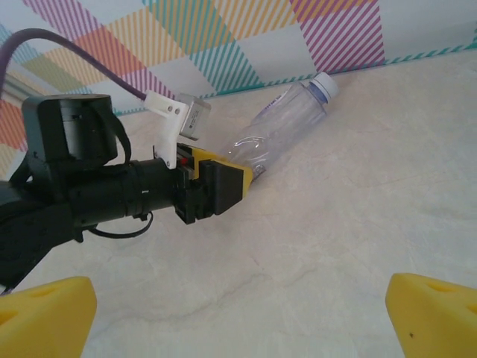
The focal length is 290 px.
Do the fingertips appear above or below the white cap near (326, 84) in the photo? below
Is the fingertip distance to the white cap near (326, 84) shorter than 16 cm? no
